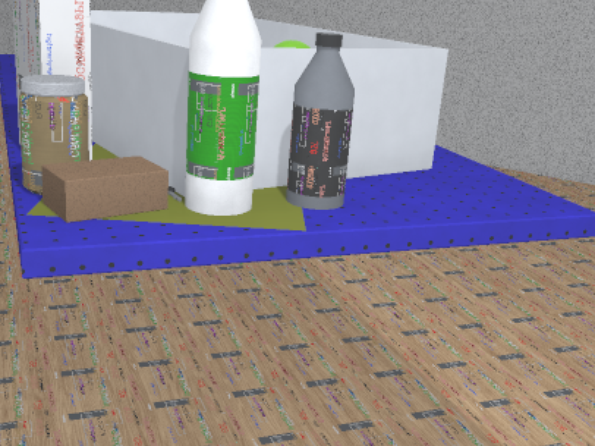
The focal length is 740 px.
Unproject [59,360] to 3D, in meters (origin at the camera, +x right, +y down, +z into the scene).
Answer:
(-0.551, 0.317, 1.682)

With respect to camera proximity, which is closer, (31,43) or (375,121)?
(31,43)

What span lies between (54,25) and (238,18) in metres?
0.234

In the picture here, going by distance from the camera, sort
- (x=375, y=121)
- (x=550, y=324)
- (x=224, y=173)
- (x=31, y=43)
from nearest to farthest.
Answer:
(x=224, y=173) → (x=31, y=43) → (x=375, y=121) → (x=550, y=324)

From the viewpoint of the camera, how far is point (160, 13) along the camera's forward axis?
4.576 ft

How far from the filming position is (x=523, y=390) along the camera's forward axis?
1.729m

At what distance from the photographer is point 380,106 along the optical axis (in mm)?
992

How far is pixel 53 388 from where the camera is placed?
1.571 m

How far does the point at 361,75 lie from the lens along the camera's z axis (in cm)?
95.7

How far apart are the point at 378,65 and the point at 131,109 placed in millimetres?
328

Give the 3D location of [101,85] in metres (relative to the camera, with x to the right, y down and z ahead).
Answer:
(-0.277, -0.194, 1.035)

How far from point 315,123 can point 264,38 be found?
0.615 metres

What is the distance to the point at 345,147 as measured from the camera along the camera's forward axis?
2.774 feet

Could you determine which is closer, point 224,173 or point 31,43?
point 224,173

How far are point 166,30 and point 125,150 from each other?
1.637 ft

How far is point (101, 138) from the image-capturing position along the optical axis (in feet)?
3.480

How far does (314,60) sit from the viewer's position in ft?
2.703
